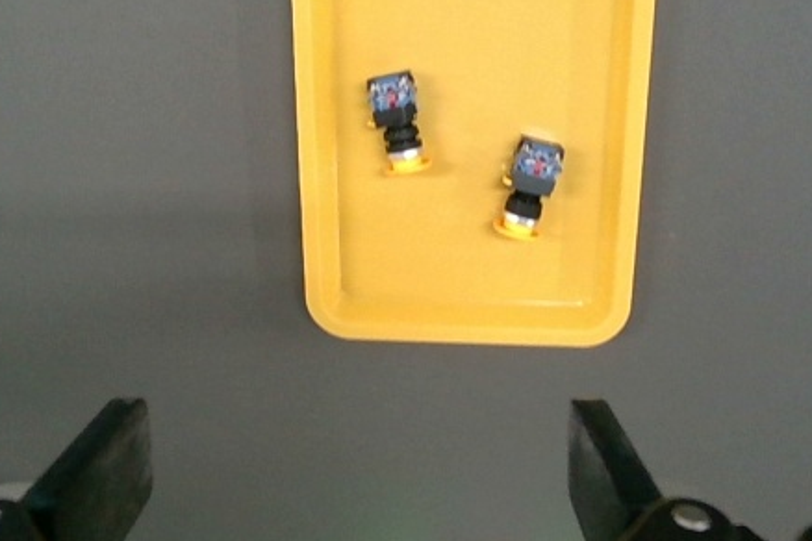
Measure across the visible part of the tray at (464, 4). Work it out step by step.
Actual span ≈ 26.6 cm
Opposite edges: (297, 133), (644, 133)
Span in the image = 644 − 297 = 347 px
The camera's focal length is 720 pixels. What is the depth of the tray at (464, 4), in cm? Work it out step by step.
Distance = focal length × actual span ÷ span in the image = 720 × 26.6 ÷ 347 = 55.2 cm
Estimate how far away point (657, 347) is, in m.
0.61
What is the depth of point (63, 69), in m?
0.60
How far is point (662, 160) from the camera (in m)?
0.57
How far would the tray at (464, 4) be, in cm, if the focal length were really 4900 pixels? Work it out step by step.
Distance = focal length × actual span ÷ span in the image = 4900 × 26.6 ÷ 347 = 375.6 cm
